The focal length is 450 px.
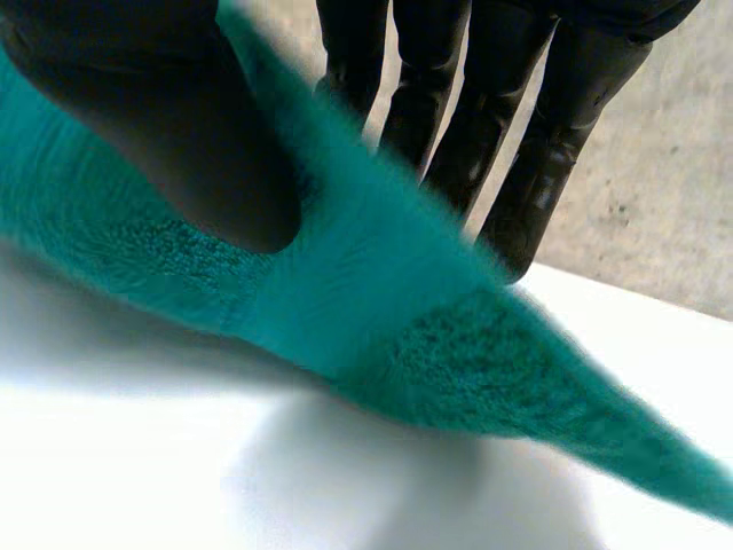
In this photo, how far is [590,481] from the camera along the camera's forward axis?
0.149m

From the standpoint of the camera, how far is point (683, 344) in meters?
0.315

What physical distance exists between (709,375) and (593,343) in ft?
0.222

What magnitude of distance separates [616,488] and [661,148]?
38.4 centimetres

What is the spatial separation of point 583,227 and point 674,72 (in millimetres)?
158

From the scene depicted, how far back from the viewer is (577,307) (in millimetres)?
352

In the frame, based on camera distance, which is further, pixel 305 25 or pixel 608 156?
pixel 305 25

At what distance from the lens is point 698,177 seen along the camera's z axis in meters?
0.409

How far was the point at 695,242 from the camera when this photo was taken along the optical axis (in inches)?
16.42

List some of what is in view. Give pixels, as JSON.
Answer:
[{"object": "towel", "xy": [378, 309]}]

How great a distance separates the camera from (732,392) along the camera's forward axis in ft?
0.815

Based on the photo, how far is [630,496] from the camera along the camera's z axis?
146mm

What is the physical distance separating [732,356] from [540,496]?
0.869 feet

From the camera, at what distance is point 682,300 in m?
0.431

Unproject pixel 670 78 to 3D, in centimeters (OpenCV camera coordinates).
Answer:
(28.1, -17.6, 40.8)

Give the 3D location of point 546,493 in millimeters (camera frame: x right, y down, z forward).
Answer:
(59, 71, 142)

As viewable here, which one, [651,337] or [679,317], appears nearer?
[651,337]

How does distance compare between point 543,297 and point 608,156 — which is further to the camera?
point 608,156
